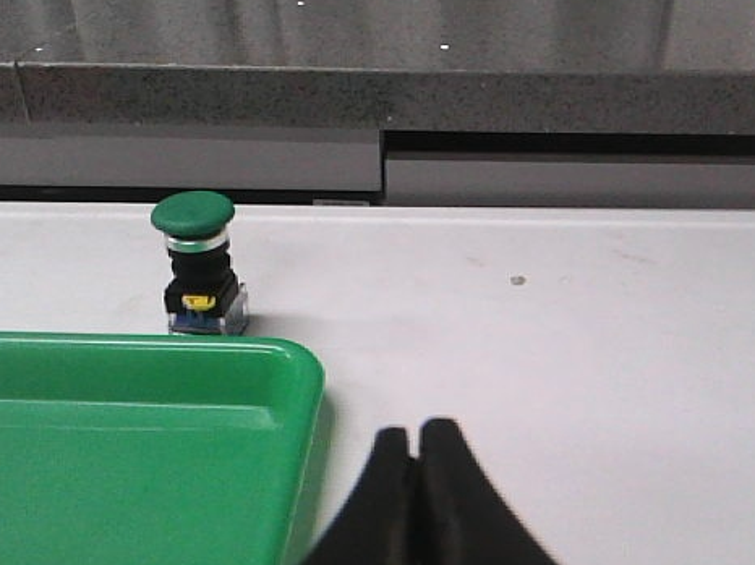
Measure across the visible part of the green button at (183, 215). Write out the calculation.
Physical size ~ 3.7 cm
Endpoints: (151, 215), (234, 215)
Size in pixels = 234 - 151 = 83 px
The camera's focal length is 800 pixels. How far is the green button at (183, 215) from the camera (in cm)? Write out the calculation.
Distance from the camera = focal length * physical size / size in pixels = 800 * 3.7 / 83 = 35.7 cm
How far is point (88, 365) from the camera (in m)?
0.370
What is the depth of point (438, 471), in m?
0.096
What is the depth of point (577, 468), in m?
0.339
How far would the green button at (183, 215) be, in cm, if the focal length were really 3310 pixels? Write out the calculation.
Distance from the camera = focal length * physical size / size in pixels = 3310 * 3.7 / 83 = 147.6 cm
